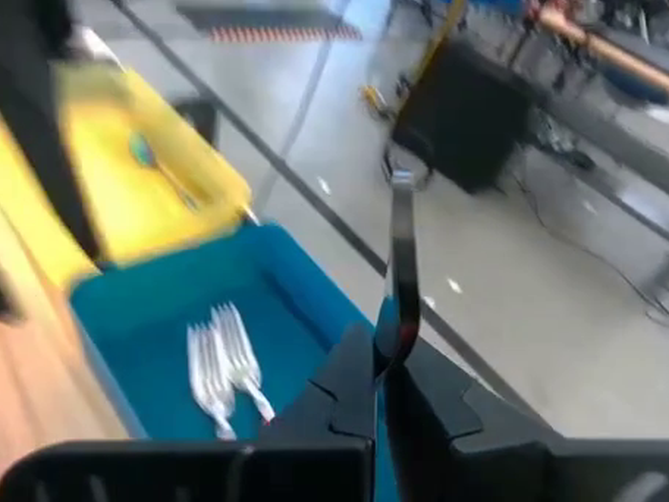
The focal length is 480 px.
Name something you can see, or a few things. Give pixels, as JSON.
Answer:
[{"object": "dark fork", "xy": [401, 263]}]

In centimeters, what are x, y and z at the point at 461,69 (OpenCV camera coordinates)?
(57.5, -82.0, 216.3)

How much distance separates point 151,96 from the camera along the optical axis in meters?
0.540

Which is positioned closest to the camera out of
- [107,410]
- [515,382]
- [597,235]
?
[107,410]

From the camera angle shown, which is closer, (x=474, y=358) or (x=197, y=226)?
(x=197, y=226)

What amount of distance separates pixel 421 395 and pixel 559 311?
2109mm

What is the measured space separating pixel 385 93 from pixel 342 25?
1.067 meters

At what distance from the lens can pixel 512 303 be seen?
190.1 cm

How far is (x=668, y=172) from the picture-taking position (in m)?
2.119

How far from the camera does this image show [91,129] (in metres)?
0.557

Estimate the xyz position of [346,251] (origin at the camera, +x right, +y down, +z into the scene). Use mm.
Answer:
(48, 4, 1820)

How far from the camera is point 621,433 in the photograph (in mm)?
1574

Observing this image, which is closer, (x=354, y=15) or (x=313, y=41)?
(x=313, y=41)

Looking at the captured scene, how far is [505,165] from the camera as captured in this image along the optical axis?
95.01 inches

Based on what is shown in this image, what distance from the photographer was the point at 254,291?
1.476 feet

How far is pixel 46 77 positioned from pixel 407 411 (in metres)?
0.117

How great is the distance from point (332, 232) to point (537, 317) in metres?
0.882

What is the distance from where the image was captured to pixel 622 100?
285.1 centimetres
